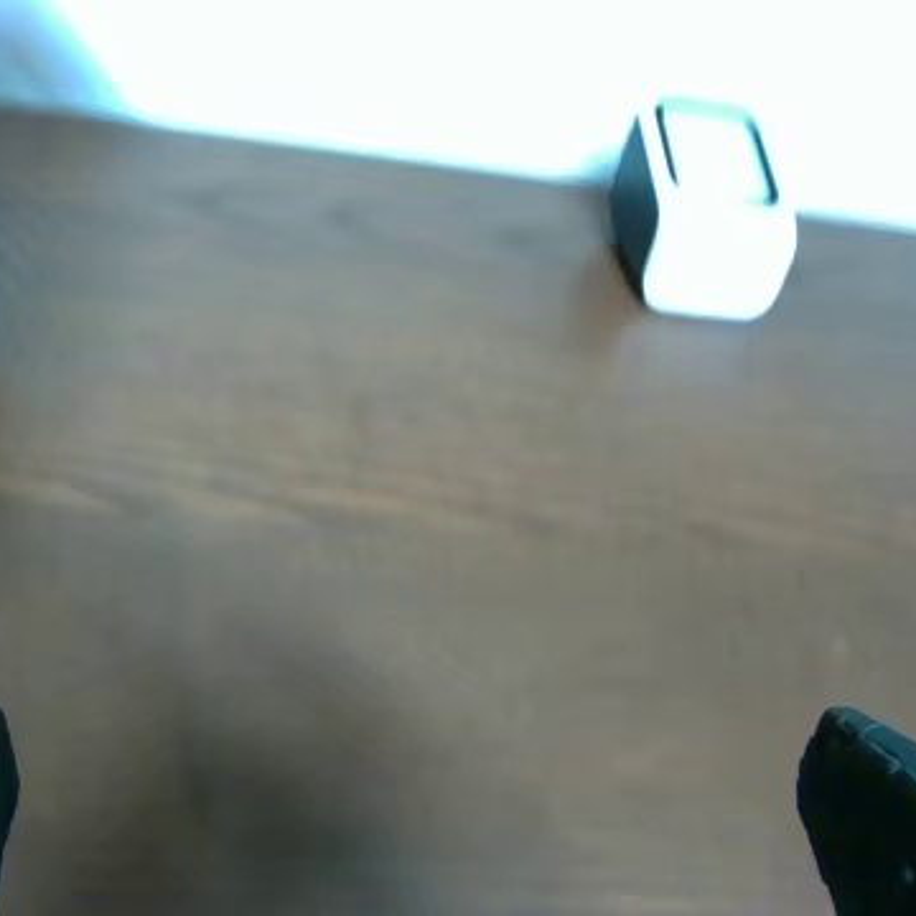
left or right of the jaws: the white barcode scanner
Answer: right
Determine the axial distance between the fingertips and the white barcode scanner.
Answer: approximately 412 millimeters
